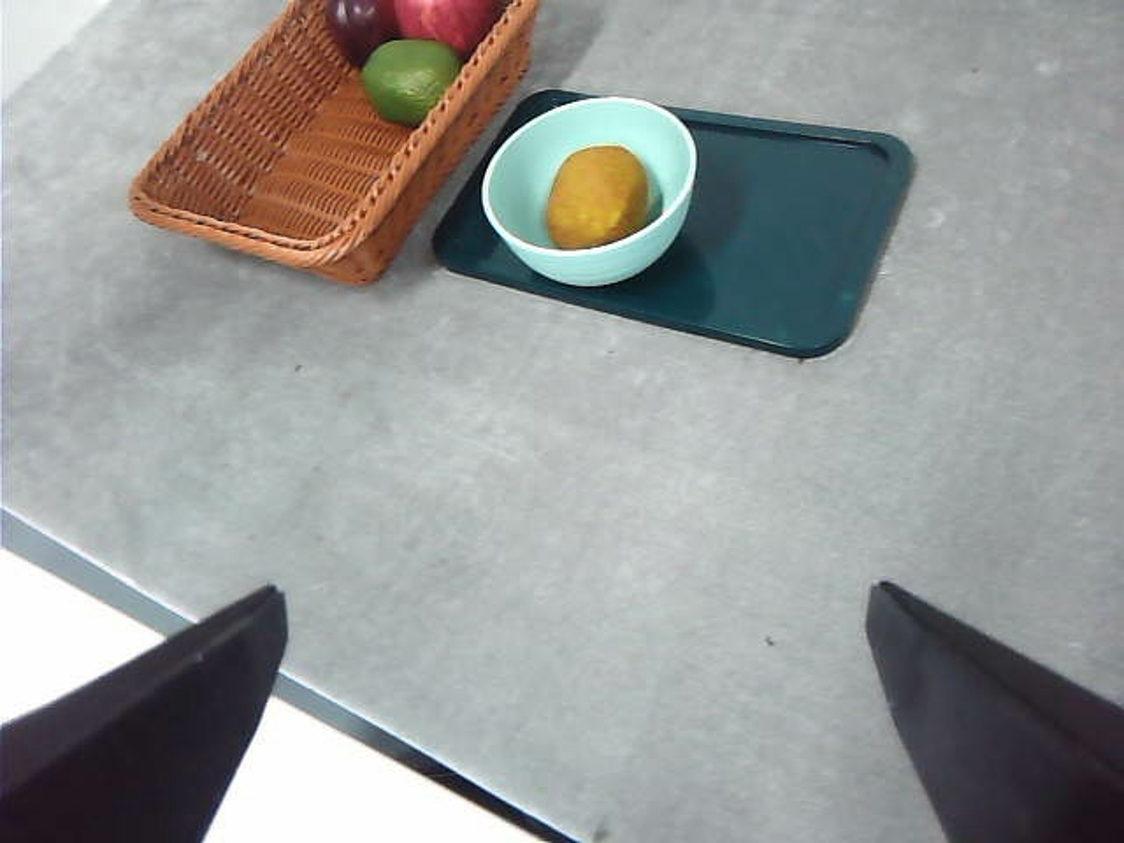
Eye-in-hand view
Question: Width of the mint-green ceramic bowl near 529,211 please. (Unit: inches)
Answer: About 5 inches.

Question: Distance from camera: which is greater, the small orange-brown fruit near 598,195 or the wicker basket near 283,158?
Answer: The wicker basket is the more distant one.

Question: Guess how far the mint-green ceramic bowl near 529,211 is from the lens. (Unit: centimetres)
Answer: Depth: 48 centimetres.

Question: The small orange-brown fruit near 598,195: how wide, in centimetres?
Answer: roughly 6 centimetres

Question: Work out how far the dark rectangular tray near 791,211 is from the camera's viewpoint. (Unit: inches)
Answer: Looks like 18 inches.

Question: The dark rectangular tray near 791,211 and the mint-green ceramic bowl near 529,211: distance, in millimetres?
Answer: approx 155 millimetres

